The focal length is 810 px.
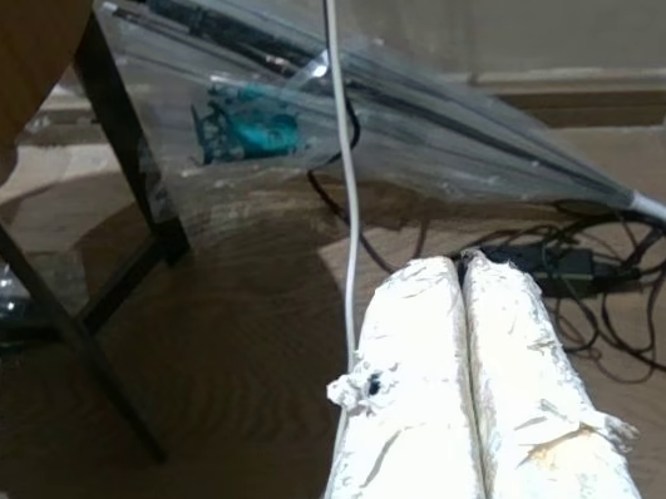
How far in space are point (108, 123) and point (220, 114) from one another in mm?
98

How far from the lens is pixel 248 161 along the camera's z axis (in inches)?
30.54

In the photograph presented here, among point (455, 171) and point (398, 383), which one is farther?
point (455, 171)

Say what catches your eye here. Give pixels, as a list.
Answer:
- folded clear umbrella (386, 115)

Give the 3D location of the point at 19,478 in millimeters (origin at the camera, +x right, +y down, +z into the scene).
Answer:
(-296, 217, 762)

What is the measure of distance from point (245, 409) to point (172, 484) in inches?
3.94

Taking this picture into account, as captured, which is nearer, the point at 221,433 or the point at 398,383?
the point at 398,383

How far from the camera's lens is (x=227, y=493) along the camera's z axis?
0.752m

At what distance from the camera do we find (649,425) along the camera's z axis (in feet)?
2.411

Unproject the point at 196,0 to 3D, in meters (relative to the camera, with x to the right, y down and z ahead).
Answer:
(-0.113, -0.204, 0.702)

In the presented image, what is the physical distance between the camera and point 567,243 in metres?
0.842

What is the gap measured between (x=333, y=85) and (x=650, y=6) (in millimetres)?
287

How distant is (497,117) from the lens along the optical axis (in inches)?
30.70

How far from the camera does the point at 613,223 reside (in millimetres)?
838

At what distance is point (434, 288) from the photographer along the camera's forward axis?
0.111 m

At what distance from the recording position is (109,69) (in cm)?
67.4

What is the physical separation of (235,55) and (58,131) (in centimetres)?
33.1
